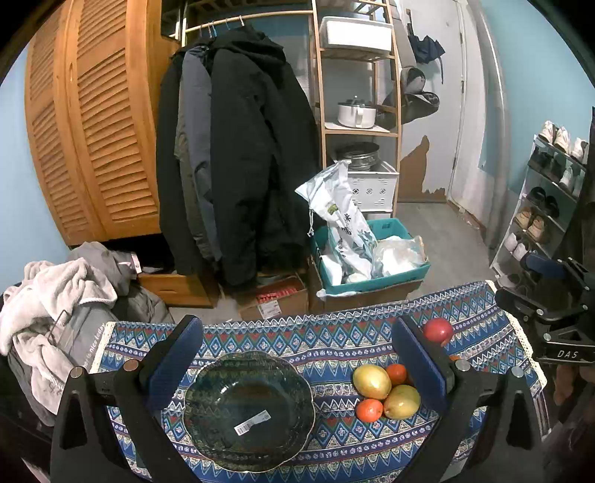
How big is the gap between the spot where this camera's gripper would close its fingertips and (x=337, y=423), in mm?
323

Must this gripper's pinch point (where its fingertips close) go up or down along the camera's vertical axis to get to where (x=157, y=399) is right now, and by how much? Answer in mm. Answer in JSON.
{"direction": "down", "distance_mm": 20}

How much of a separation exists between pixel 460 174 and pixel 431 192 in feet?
1.078

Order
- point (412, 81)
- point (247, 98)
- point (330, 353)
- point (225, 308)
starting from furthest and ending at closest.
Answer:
point (225, 308)
point (412, 81)
point (247, 98)
point (330, 353)

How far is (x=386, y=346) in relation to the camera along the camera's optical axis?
44.3 cm

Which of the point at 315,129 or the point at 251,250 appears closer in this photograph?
the point at 251,250

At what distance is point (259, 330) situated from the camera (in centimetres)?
48.1

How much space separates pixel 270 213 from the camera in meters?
0.697

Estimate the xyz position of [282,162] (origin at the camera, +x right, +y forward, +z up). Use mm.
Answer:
(-37, 580, 235)

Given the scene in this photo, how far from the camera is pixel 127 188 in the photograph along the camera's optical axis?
23.45 inches

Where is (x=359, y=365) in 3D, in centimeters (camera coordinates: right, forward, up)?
(13.1, 41.2, -23.5)

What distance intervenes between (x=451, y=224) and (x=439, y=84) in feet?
3.616

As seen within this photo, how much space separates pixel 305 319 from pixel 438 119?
1758mm

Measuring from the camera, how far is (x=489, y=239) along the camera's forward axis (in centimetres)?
120.1

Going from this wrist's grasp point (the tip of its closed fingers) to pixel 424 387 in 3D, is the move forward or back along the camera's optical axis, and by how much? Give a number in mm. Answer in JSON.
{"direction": "back", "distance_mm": 63}

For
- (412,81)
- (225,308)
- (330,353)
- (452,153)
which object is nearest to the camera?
(330,353)

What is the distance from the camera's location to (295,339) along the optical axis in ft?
1.527

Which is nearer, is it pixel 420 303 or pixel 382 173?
pixel 420 303

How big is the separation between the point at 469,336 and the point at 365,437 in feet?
1.184

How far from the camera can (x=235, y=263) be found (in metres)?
0.631

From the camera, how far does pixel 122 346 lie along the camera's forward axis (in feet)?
1.355

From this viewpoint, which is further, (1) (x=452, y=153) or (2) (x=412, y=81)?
(1) (x=452, y=153)

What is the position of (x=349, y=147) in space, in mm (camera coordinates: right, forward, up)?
(229, 895, 446)

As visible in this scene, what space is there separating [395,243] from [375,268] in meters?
0.098

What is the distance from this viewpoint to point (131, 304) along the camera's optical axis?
736mm

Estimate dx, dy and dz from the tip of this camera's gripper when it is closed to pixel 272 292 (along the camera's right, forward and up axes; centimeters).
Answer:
(-9.1, 75.5, -13.3)

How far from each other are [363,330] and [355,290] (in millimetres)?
171
